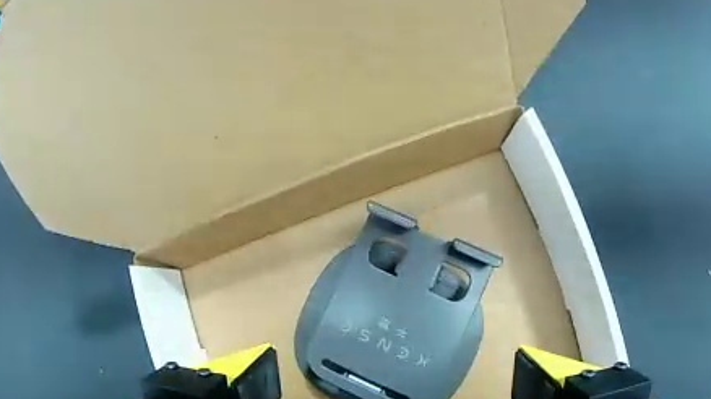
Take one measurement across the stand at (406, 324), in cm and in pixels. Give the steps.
Actual size ≈ 8.0 cm
Edges: (314, 284), (476, 355)
Size in pixels = √((476 − 314)² + (355 − 284)²) = 177 px
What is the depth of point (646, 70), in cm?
17.2
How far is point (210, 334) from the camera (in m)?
0.15
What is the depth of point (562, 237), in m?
0.13
